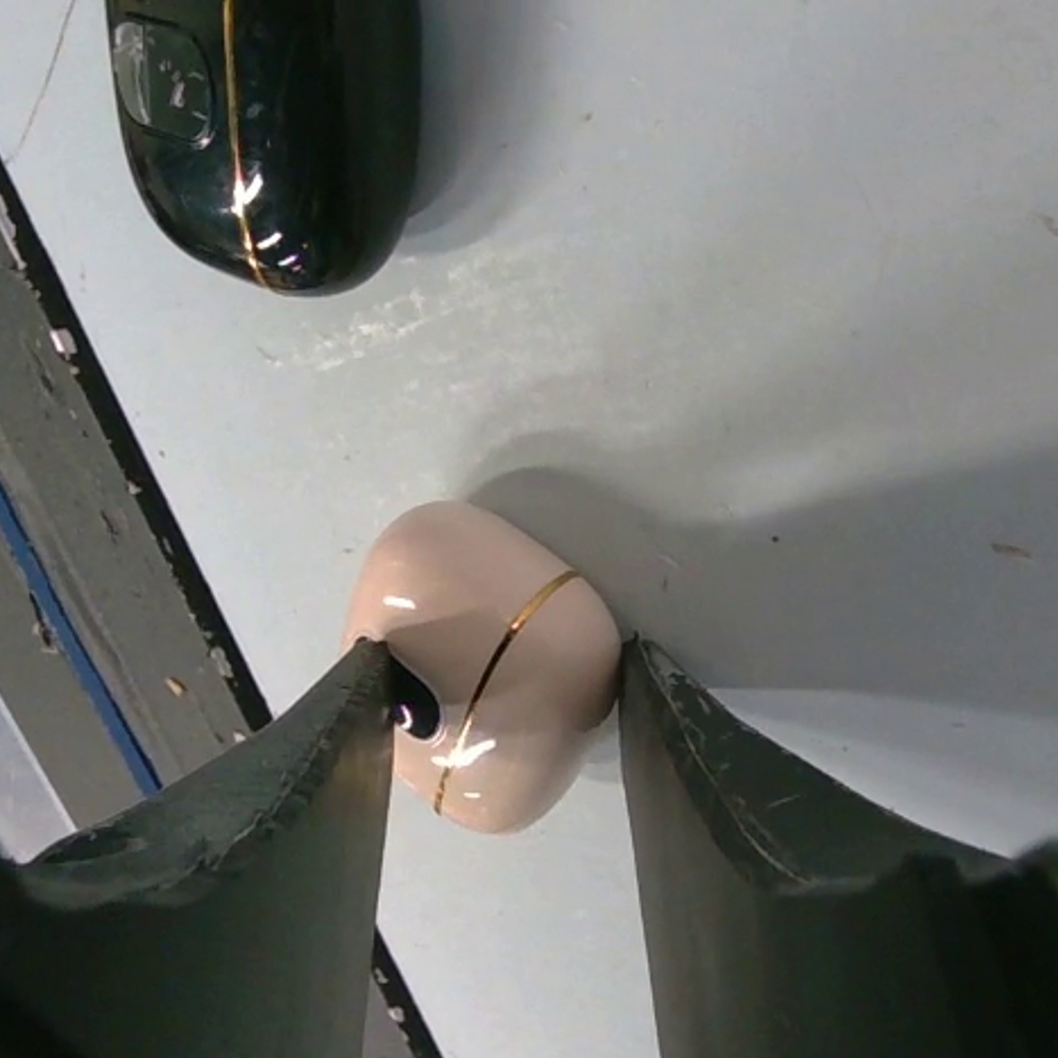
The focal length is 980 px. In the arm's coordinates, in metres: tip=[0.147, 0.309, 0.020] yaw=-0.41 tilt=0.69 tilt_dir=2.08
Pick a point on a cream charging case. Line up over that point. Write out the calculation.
Cream charging case: at (463, 601)
Where the gripper would land: (509, 659)
Gap right in the picture ≈ -0.004 m
Gap up in the picture ≈ 0.012 m
Picture right, in the arm's axes = (cos(yaw), sin(yaw)) = (cos(-0.41), sin(-0.41)) = (0.917, -0.399)
Picture up, in the arm's axes = (-sin(yaw), cos(yaw)) = (0.399, 0.917)
Move = gap right * picture right + gap up * picture up = -0.004 * (0.917, -0.399) + 0.012 * (0.399, 0.917) = (0.001, 0.013) m
Target = tip + move = (0.147, 0.309) + (0.001, 0.013) = (0.148, 0.322) m
Length of the move = sqrt(0.001^2 + 0.013^2) = 0.013 m
Lined up before moving (within 0.02 m)? 0.013 < 0.02, so yes
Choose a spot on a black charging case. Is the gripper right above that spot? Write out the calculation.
Black charging case: at (266, 128)
Where the gripper would land: (509, 659)
Gap right in the picture ≈ -0.027 m
Gap up in the picture ≈ 0.074 m
Picture right, in the arm's axes = (cos(yaw), sin(yaw)) = (cos(-0.41), sin(-0.41)) = (0.917, -0.399)
Picture up, in the arm's axes = (-sin(yaw), cos(yaw)) = (0.399, 0.917)
Move = gap right * picture right + gap up * picture up = -0.027 * (0.917, -0.399) + 0.074 * (0.399, 0.917) = (0.005, 0.079) m
Target = tip + move = (0.147, 0.309) + (0.005, 0.079) = (0.152, 0.388) m
Length of the move = sqrt(0.005^2 + 0.079^2) = 0.079 m
Lined up (within 0.02 m)? 0.079 >= 0.02, so no
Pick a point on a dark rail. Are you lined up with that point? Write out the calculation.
Dark rail: at (32, 474)
Where the gripper would land: (509, 659)
Gap right in the picture ≈ -0.142 m
Gap up in the picture ≈ -0.007 m (as if seen from straight overhead; perspective puts the point's pixel above the landing spot)
Picture right, in the arm's axes = (cos(yaw), sin(yaw)) = (cos(-0.41), sin(-0.41)) = (0.917, -0.399)
Picture up, in the arm's axes = (-sin(yaw), cos(yaw)) = (0.399, 0.917)
Move = gap right * picture right + gap up * picture up = -0.142 * (0.917, -0.399) + (-0.007) * (0.399, 0.917) = (-0.133, 0.050) m
Target = tip + move = (0.147, 0.309) + (-0.133, 0.050) = (0.014, 0.359) m
Length of the move = sqrt((-0.133)^2 + 0.050^2) = 0.142 m
Lined up (within 0.02 m)? 0.142 >= 0.02, so no
